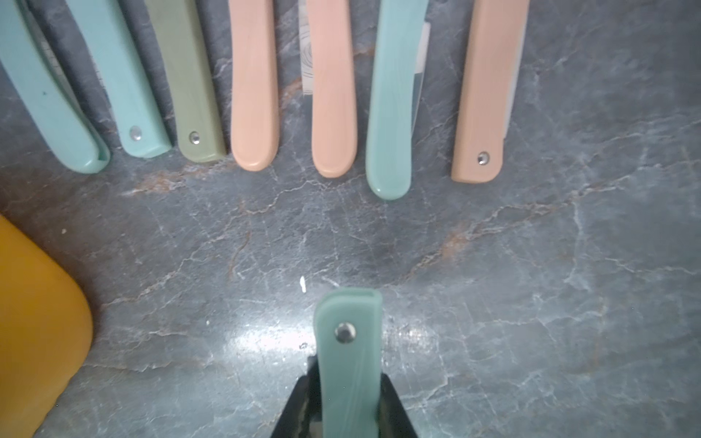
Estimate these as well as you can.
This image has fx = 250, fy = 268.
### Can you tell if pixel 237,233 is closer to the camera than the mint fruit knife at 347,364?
No.

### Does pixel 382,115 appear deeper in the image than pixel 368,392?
Yes.

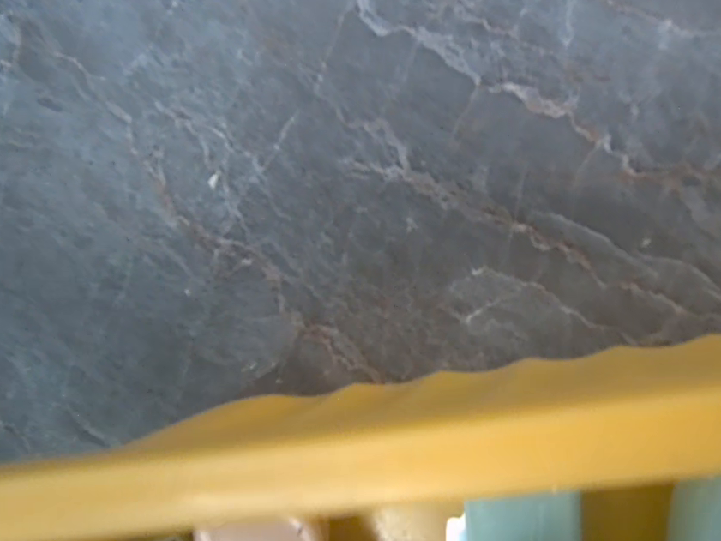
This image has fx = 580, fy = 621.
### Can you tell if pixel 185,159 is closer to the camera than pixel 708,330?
No.

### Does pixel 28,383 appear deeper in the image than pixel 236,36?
Yes.

